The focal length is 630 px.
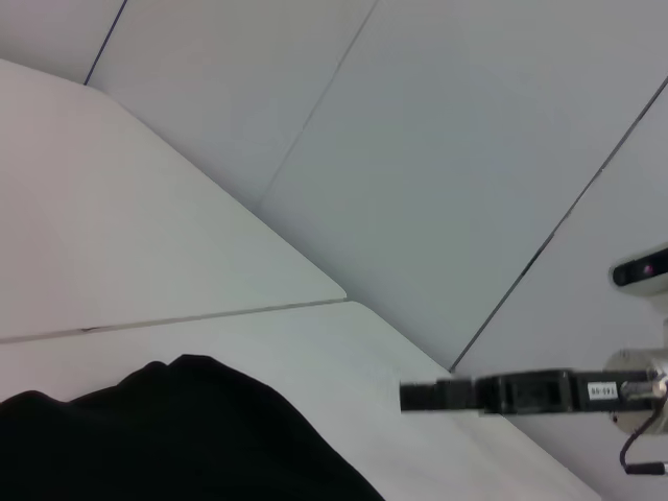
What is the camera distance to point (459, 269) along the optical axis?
864mm

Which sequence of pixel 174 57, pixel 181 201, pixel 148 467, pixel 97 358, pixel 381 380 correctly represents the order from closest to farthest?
pixel 148 467 < pixel 97 358 < pixel 381 380 < pixel 181 201 < pixel 174 57

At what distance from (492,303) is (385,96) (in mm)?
322

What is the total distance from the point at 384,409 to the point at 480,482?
4.40 inches

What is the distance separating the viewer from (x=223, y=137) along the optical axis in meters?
1.00

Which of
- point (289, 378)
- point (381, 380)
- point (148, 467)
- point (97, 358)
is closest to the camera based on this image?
point (148, 467)

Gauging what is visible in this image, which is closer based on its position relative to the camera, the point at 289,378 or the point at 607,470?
the point at 289,378

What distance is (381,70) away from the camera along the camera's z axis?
89.7 cm

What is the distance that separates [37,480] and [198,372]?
0.501ft

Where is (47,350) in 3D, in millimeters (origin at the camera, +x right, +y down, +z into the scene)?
(-183, 63, 421)

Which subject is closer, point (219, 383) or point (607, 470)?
point (219, 383)

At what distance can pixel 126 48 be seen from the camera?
41.67 inches

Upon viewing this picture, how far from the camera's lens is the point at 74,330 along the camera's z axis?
17.94 inches

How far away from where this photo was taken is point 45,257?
0.52m

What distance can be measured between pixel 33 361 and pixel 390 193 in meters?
0.59

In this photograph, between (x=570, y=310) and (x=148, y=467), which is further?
(x=570, y=310)

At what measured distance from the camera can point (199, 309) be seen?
1.946 ft

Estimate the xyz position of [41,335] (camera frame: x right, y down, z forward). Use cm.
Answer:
(-19.1, 5.4, 43.0)

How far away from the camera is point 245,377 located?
485mm

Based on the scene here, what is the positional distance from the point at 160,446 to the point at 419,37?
26.73 inches

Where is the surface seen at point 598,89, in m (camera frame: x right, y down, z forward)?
(0.331, -0.202, 0.782)

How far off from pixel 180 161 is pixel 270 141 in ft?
0.47

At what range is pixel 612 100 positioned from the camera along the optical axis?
2.547 ft
